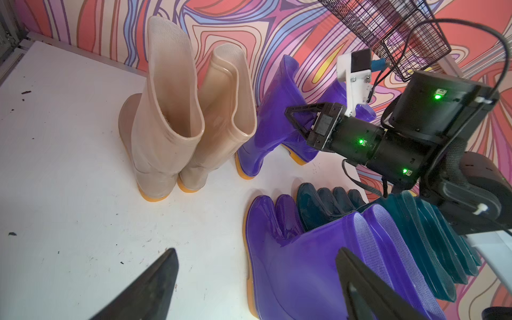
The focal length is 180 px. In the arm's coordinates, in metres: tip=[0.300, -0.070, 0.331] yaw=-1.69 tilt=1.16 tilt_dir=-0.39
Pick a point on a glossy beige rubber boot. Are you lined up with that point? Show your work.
Glossy beige rubber boot: at (160, 116)
Going straight down, the gripper lands at: (163, 282)
Error right in the picture: about -0.071 m
Error up in the picture: about 0.108 m
Picture right, in the arm's axes = (cos(yaw), sin(yaw)) = (cos(-1.69), sin(-1.69)) = (-0.119, -0.993)
Picture up, in the arm's axes = (-sin(yaw), cos(yaw)) = (0.993, -0.119)
Move = error right * picture right + error up * picture up = -0.071 * (-0.119, -0.993) + 0.108 * (0.993, -0.119) = (0.116, 0.058) m
Goal = tip + move = (0.300, -0.070) + (0.116, 0.058) = (0.416, -0.012) m
Length of the move = sqrt(0.116^2 + 0.058^2) = 0.130 m
Lined up (within 0.02 m)? 0.130 >= 0.02, so no
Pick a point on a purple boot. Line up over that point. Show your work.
Purple boot: at (294, 288)
Going straight down, the gripper lands at: (163, 282)
Error right in the picture: about 0.181 m
Error up in the picture: about -0.009 m
Picture right, in the arm's axes = (cos(yaw), sin(yaw)) = (cos(-1.69), sin(-1.69)) = (-0.119, -0.993)
Picture up, in the arm's axes = (-sin(yaw), cos(yaw)) = (0.993, -0.119)
Move = error right * picture right + error up * picture up = 0.181 * (-0.119, -0.993) + (-0.009) * (0.993, -0.119) = (-0.030, -0.179) m
Goal = tip + move = (0.300, -0.070) + (-0.030, -0.179) = (0.270, -0.249) m
Length of the move = sqrt((-0.030)^2 + (-0.179)^2) = 0.181 m
Lined up already (within 0.02 m)? 0.181 >= 0.02, so no
